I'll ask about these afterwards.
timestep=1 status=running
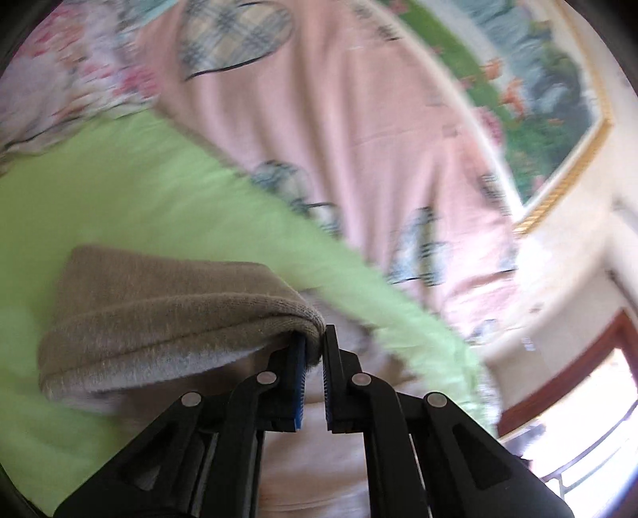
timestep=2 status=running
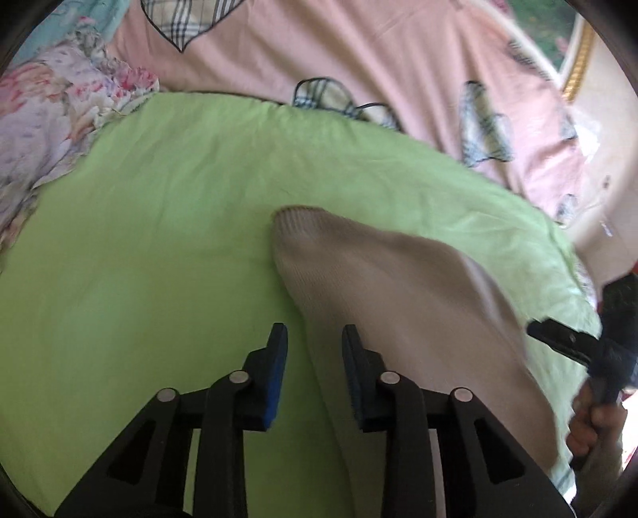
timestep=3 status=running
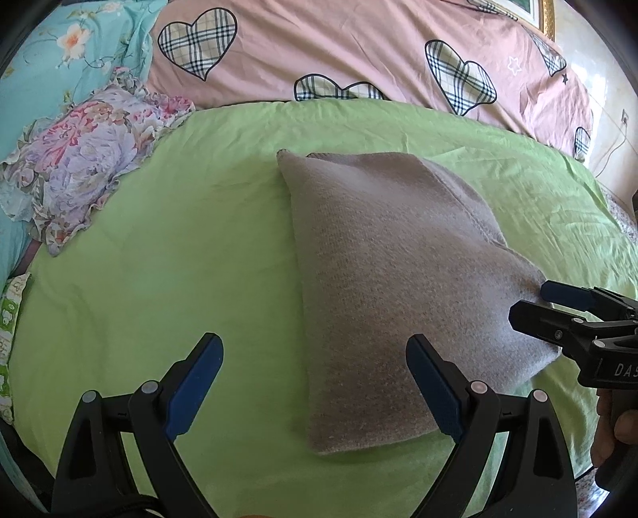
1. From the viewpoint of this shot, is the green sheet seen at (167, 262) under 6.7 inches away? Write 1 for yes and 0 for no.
0
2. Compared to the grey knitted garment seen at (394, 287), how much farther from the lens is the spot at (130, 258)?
My estimate is 3.3 inches.
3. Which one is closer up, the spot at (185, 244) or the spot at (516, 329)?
Closer: the spot at (516, 329)
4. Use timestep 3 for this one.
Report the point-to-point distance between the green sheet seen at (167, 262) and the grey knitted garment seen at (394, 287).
About 8.5 inches apart.
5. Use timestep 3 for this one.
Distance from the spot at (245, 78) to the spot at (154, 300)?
Somewhere around 18.8 inches.
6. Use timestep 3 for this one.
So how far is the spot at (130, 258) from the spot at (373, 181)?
It comes to 11.0 inches.
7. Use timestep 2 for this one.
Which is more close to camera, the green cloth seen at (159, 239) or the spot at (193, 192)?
Looks like the green cloth seen at (159, 239).
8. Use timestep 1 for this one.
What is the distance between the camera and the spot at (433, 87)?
Around 12.8 inches.
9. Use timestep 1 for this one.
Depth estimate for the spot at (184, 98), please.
That's 10.8 inches.
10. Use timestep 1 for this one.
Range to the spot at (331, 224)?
Close to 17.7 inches.
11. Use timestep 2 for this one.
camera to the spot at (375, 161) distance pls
Somewhere near 12.9 inches.
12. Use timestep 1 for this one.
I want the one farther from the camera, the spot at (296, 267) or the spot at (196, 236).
The spot at (296, 267), I'd say.
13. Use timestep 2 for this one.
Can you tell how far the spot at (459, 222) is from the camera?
Looks like 13.3 inches.
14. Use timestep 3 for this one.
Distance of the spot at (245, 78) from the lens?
About 15.6 inches from the camera.
